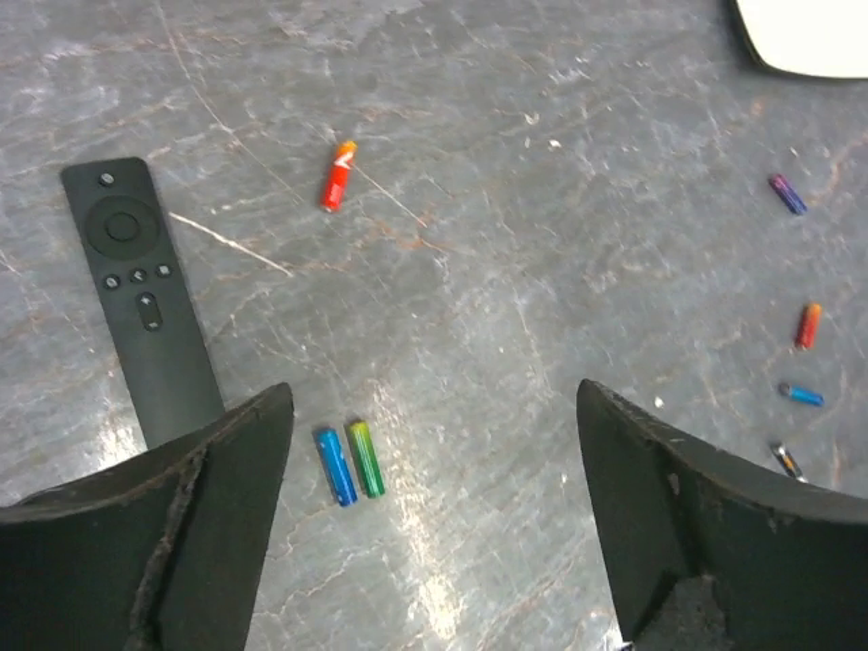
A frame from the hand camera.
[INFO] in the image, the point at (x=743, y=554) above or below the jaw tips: Below.
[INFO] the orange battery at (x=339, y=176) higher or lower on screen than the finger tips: Higher.
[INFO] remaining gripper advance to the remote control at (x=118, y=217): 12.7 cm.
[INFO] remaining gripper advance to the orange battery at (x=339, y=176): 18.3 cm.
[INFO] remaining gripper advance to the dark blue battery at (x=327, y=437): 6.0 cm.
